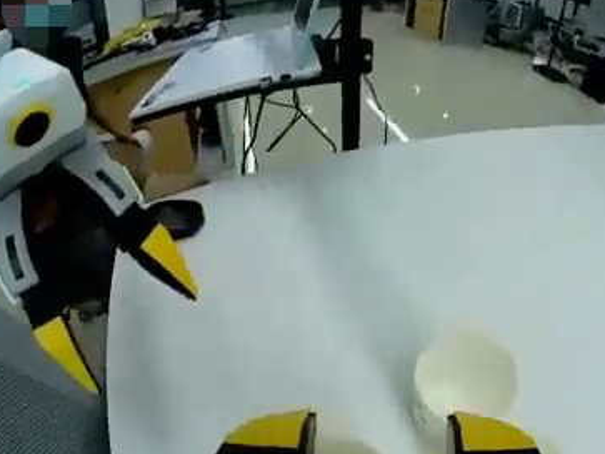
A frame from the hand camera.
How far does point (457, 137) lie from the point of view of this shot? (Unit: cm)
58.6
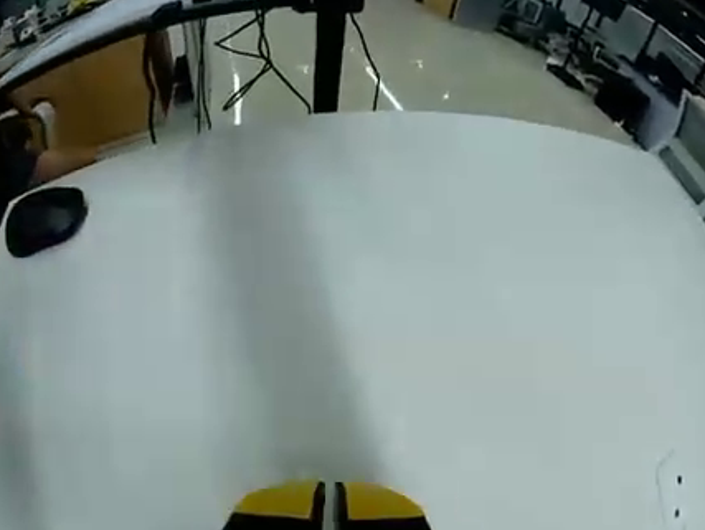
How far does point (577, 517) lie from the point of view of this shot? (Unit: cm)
16.0
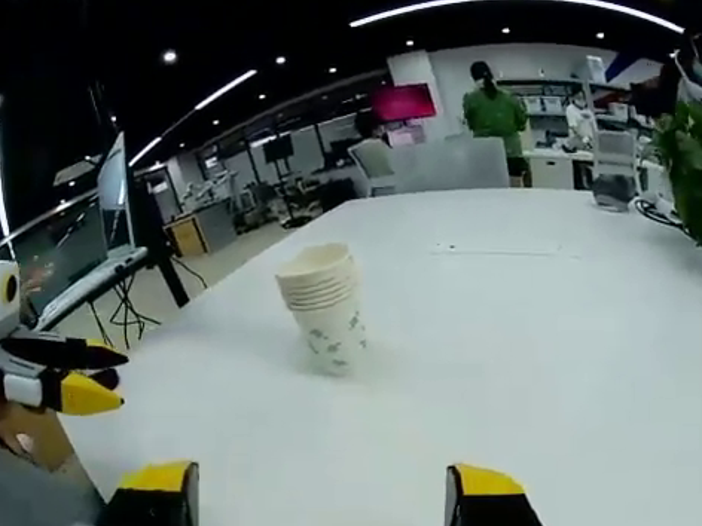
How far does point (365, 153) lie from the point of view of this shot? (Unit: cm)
223.3
